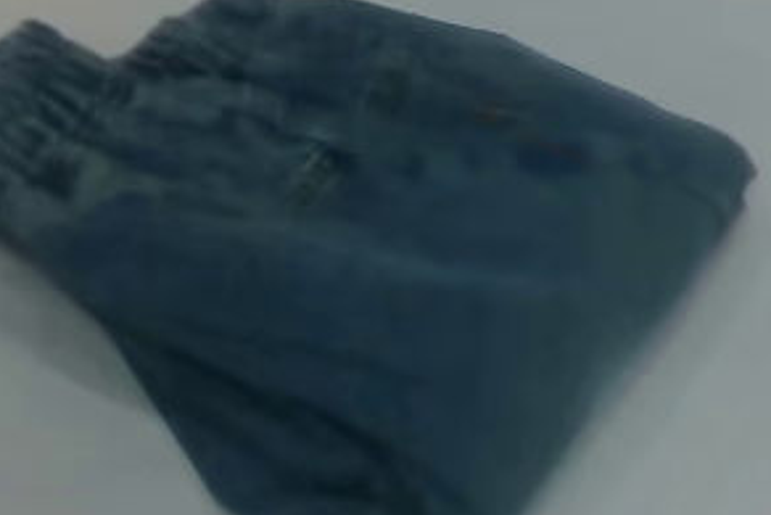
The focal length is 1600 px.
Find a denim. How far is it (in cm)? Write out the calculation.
Position in the image: (368, 239)
Endpoints: (99, 56), (591, 403)
Span in pixels = √((591 - 99)² + (403 - 56)²) = 602 px
Real span ≈ 23.2 cm
Depth = focal length × real span / span in pixels = 1600 × 23.2 / 602 = 61.7 cm
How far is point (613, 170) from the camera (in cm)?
62.4
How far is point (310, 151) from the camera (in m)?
0.613
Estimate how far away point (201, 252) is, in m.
0.560
